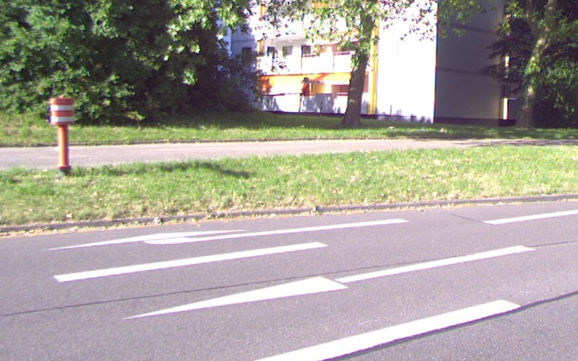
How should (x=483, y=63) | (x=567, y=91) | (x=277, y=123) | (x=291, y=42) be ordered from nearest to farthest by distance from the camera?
(x=277, y=123), (x=567, y=91), (x=483, y=63), (x=291, y=42)

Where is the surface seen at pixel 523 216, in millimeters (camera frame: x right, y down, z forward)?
(3692, 562, 9818)

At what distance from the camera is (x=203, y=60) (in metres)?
22.2

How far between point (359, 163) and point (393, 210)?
297cm

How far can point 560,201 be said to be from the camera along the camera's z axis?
11.5 meters

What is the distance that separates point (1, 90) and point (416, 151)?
34.8ft

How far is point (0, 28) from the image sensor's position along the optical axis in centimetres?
1785

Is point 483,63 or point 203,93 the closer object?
point 203,93

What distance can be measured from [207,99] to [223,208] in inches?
476

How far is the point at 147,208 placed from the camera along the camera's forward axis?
9602 millimetres

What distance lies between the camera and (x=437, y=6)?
3754 centimetres

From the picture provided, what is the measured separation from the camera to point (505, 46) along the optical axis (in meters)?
35.5

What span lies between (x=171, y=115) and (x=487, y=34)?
90.9 feet

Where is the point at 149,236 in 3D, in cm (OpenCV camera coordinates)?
(-166, 64, 829)

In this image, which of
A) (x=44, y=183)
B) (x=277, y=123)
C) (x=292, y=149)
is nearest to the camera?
(x=44, y=183)

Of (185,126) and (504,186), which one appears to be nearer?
(504,186)

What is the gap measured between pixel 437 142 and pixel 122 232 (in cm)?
1166

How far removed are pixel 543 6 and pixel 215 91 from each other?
63.9ft

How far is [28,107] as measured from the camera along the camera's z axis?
1748 centimetres

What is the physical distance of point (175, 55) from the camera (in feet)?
65.4

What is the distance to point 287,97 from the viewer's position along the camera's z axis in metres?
49.2

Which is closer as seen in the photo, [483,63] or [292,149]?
[292,149]

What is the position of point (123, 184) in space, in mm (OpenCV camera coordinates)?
(-2512, 42, 10488)
